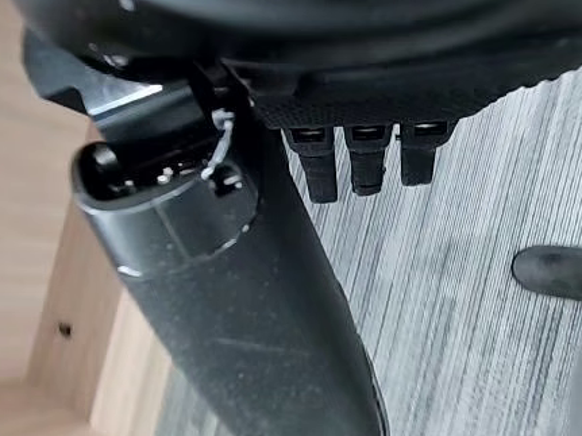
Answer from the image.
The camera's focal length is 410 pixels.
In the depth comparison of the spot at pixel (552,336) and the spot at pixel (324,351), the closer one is the spot at pixel (324,351).
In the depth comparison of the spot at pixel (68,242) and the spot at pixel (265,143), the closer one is the spot at pixel (265,143).
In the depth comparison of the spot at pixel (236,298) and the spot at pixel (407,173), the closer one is the spot at pixel (236,298).
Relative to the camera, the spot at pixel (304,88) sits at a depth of 6 centimeters.
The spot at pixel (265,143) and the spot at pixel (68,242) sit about 96 centimeters from each other.
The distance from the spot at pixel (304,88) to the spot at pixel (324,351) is 5 centimeters.
